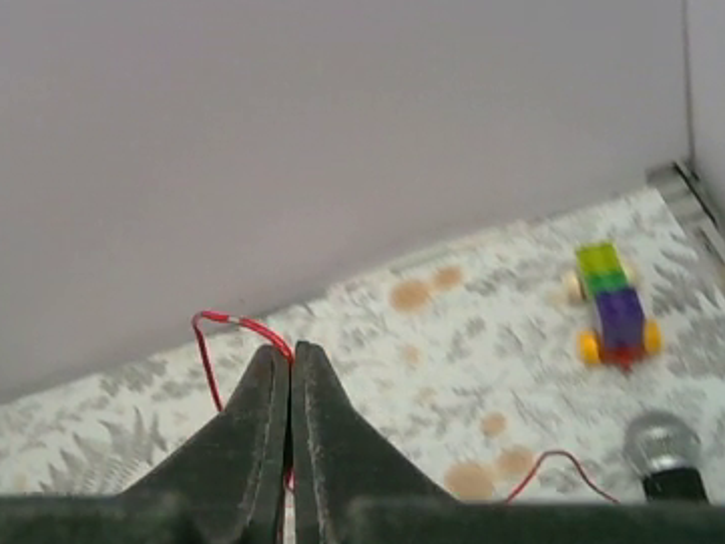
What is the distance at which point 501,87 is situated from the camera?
680mm

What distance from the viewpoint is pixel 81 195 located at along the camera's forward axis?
2.252 feet

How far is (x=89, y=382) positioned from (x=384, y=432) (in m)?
0.346

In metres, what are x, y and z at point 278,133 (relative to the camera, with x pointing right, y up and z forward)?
(-0.073, 0.119, 0.675)

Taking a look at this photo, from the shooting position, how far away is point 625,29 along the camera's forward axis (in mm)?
658

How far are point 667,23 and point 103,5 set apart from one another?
45.0cm

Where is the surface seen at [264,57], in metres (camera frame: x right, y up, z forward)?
(-0.078, 0.170, 0.619)

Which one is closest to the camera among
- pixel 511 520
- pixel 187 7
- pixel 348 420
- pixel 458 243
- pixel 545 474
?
pixel 511 520

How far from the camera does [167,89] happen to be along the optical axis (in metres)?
0.625

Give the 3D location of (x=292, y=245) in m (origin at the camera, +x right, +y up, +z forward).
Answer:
(-0.070, 0.026, 0.776)

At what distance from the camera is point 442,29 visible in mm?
629

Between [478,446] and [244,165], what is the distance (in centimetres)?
31.2

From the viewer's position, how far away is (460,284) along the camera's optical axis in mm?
765

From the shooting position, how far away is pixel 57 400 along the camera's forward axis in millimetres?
833

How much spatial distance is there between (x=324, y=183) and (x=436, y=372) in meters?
0.199

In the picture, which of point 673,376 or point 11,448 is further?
point 11,448

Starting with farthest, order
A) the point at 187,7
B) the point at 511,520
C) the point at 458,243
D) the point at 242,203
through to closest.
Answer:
the point at 458,243, the point at 242,203, the point at 187,7, the point at 511,520

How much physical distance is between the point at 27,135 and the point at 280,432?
0.612 meters

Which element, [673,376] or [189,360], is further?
[189,360]

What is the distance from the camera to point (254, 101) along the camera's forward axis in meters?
0.647

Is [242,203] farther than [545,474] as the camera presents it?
Yes

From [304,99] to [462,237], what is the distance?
23.4 centimetres

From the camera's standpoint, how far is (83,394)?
2.709ft
